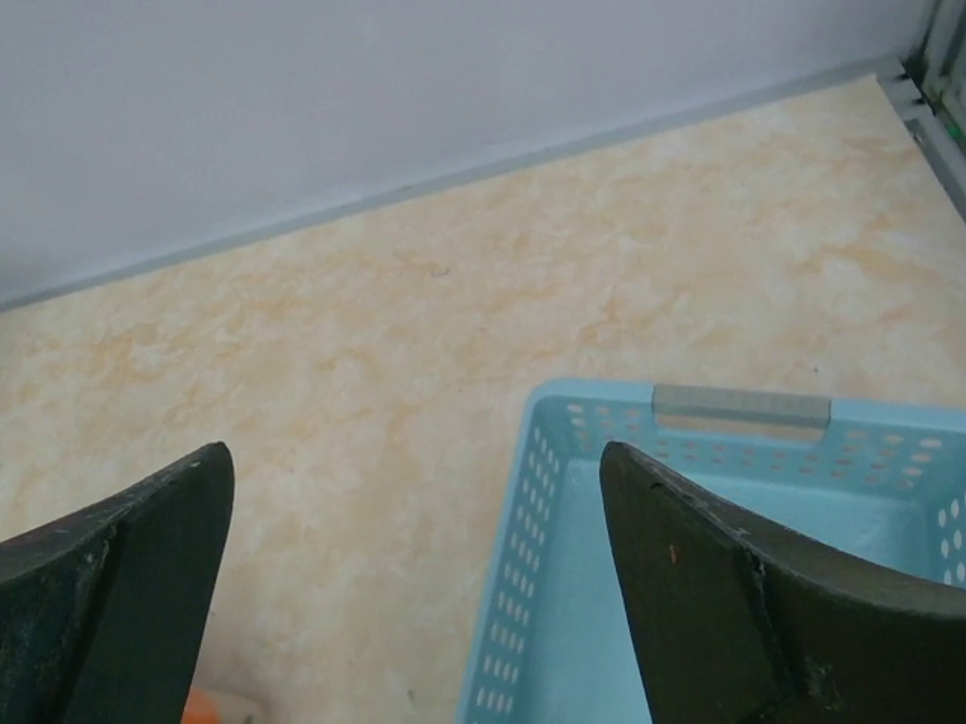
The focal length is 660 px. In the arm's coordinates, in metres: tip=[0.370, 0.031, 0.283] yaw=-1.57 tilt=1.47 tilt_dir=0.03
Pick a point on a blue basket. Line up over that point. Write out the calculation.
Blue basket: at (894, 486)
Spot straight below the gripper: (585, 661)
Gap right in the picture: about 0.172 m
Gap up in the picture: about 0.070 m
Picture right, in the arm's axes = (cos(yaw), sin(yaw)) = (cos(-1.57), sin(-1.57)) = (0.001, -1.000)
Picture up, in the arm's axes = (-sin(yaw), cos(yaw)) = (1.000, 0.001)
Move = gap right * picture right + gap up * picture up = 0.172 * (0.001, -1.000) + 0.070 * (1.000, 0.001) = (0.070, -0.172) m
Goal = tip + move = (0.370, 0.031) + (0.070, -0.172) = (0.440, -0.141) m
Length of the move = sqrt(0.070^2 + (-0.172)^2) = 0.186 m
Lined up already (within 0.02 m)? 0.186 >= 0.02, so no
